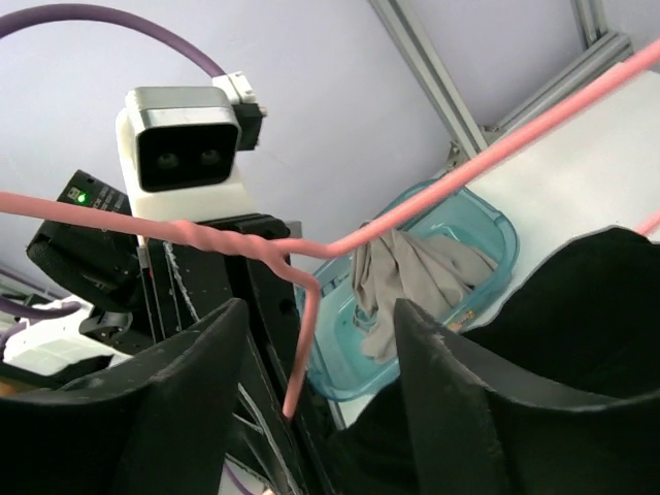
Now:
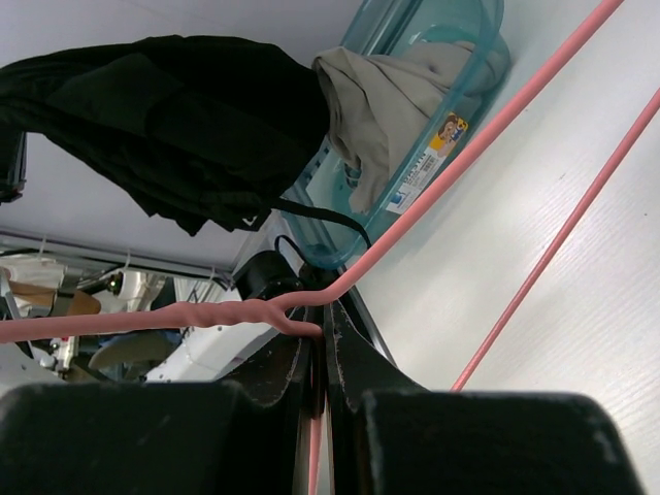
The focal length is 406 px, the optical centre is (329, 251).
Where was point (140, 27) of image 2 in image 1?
hidden
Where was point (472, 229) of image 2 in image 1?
hidden
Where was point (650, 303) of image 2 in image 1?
out of view
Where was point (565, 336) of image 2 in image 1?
out of view
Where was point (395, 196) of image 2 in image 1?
hidden
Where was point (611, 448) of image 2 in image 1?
on the gripper
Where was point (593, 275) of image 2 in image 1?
hidden
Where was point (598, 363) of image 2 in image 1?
out of view
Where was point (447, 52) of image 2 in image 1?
[465, 253]
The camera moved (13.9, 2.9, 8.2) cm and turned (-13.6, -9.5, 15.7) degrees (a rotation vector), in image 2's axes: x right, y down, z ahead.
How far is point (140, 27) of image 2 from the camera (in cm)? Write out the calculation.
In image 1: hidden, so can't triangulate
Estimated depth ~ 54.3 cm
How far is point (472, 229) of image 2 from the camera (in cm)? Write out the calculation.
In image 1: hidden, so can't triangulate
Estimated depth ~ 43.8 cm
